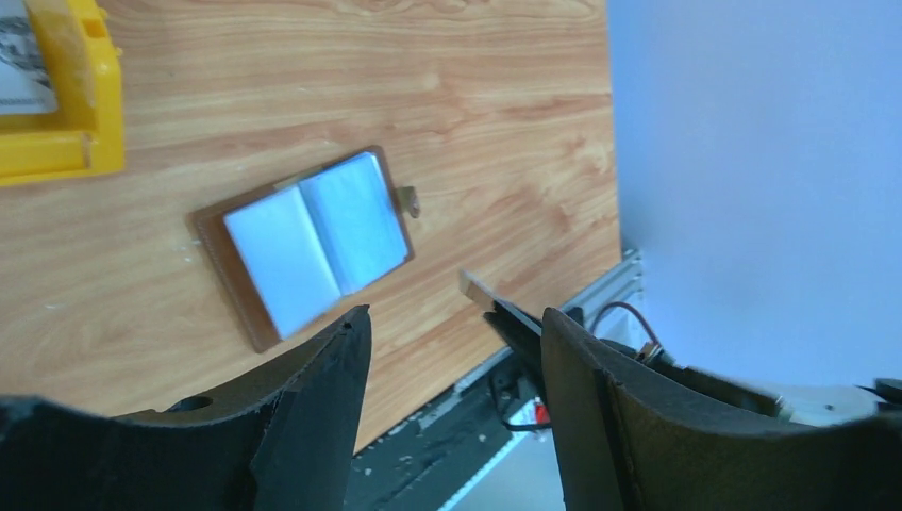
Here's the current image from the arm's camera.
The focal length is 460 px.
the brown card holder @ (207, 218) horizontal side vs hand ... left
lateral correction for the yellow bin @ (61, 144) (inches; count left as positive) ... 7
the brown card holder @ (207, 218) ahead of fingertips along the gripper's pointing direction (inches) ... 5
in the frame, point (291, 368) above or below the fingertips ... below
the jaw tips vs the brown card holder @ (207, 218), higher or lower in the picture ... lower
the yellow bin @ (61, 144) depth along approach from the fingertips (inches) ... 4
